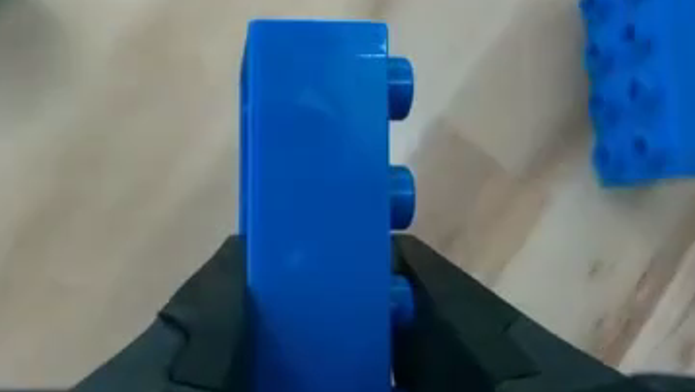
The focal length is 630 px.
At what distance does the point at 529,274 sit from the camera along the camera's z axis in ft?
0.65

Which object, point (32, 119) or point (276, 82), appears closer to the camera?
point (276, 82)

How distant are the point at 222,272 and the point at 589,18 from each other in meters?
0.17

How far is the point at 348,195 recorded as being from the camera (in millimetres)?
87

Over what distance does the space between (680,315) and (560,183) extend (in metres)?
0.05

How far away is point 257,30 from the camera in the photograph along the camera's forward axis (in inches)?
3.41

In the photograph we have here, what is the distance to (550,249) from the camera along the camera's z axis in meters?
0.20

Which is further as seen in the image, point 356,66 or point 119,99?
point 119,99

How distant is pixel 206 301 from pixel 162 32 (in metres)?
0.12

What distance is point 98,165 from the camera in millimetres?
172

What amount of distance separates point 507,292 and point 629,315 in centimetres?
3.9

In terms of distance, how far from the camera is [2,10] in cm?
16.9

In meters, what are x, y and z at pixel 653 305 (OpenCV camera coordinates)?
(0.092, 0.033, 0.207)

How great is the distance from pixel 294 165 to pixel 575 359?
41 millimetres

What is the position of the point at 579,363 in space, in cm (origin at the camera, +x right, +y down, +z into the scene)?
(2.4, 1.7, 7.0)

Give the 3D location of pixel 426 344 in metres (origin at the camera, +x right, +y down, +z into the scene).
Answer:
(0.010, 0.019, 0.083)

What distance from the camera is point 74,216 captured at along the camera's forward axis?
170 mm

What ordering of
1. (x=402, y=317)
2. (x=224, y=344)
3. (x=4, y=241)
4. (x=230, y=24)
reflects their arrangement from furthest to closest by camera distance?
(x=230, y=24)
(x=4, y=241)
(x=402, y=317)
(x=224, y=344)

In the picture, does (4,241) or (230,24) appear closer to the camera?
(4,241)

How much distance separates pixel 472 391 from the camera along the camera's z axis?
0.233 ft

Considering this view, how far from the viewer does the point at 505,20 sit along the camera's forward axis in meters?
0.20

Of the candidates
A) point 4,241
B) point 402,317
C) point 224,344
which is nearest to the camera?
point 224,344

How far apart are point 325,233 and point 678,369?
0.16m
